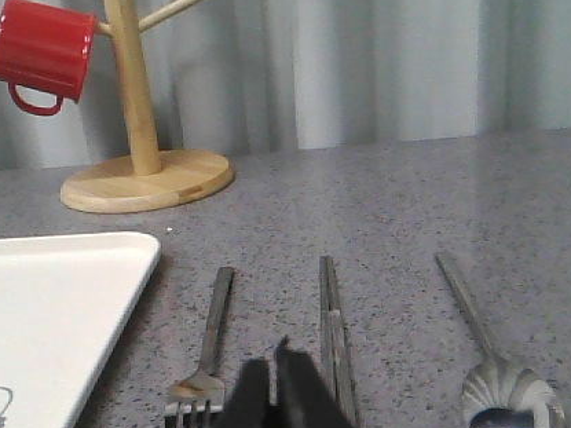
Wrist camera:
Q1. How far is the spot at pixel (84, 55) from where the picture was taken?
A1. roughly 51 cm

Q2. How long would a straight line from the spot at pixel (322, 306) to the spot at pixel (562, 32) be?
A2. roughly 42 cm

Q3. The spot at pixel (138, 97) vs the spot at pixel (127, 376), which is nearer the lens?
A3. the spot at pixel (127, 376)

